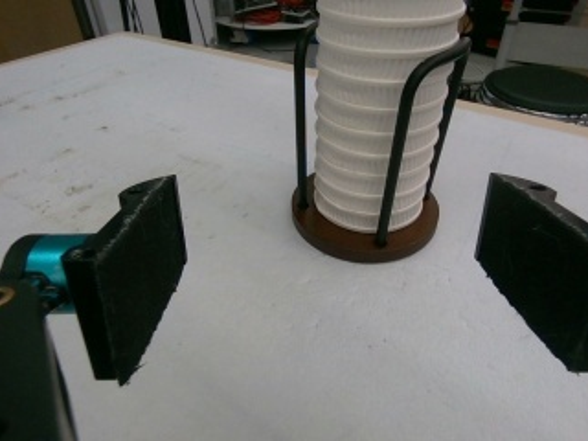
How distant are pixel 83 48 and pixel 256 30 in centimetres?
246.7

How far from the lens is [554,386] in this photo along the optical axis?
19.3cm

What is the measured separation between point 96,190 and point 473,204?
30.4cm

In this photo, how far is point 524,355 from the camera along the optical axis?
207mm

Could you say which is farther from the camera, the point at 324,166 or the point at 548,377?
the point at 324,166

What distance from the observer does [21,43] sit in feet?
5.559

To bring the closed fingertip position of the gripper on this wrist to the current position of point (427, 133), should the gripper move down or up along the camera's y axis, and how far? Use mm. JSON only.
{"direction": "up", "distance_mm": 56}

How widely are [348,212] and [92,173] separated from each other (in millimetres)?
234

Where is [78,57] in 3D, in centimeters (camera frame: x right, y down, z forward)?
(-33.2, -25.0, 61.4)

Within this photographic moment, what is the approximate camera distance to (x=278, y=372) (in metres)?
0.202

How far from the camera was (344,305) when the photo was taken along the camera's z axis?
9.21 inches

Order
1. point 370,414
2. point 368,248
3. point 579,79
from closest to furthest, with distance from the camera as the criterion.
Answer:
point 370,414, point 368,248, point 579,79

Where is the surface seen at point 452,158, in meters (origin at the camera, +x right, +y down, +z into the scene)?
(0.144, -0.056, 0.360)

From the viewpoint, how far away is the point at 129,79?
0.535 metres

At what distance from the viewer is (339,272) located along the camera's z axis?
0.255m

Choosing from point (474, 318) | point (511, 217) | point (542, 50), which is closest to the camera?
point (511, 217)

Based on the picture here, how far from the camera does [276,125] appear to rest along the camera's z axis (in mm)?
419

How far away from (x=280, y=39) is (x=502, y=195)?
3.197 metres

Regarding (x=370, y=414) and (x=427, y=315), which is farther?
(x=427, y=315)

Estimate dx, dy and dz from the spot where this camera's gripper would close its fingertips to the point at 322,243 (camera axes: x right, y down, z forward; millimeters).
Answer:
(9, 9, 153)

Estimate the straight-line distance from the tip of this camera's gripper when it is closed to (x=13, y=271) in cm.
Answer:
7.3

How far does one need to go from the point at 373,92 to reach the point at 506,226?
12.8 cm

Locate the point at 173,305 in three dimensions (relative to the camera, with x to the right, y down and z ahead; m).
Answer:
(-0.071, 0.050, 0.236)

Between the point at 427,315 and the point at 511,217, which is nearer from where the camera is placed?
the point at 511,217

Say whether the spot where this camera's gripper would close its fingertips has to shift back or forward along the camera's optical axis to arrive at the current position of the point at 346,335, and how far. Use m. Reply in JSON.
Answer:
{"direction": "forward", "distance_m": 0.106}

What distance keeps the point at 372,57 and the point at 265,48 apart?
2.868m

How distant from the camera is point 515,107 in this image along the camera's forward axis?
1.010 m
